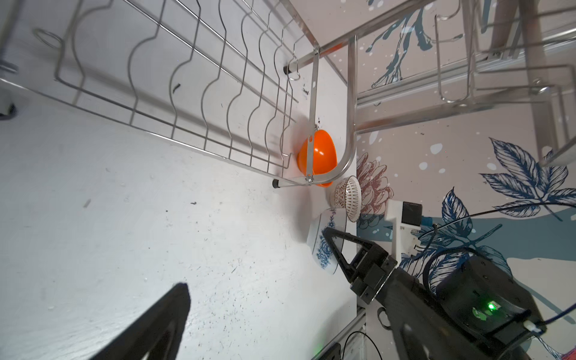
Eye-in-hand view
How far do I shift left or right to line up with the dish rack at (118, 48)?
left 6.7 inches
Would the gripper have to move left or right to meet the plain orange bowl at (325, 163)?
right
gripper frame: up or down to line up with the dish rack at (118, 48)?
up
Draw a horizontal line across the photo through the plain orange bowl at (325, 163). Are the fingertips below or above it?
below
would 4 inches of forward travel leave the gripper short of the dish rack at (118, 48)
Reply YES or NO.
YES
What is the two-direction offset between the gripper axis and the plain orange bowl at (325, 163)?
right 3.6 inches / down 3.8 inches
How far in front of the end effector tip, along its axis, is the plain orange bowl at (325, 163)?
14.5 inches
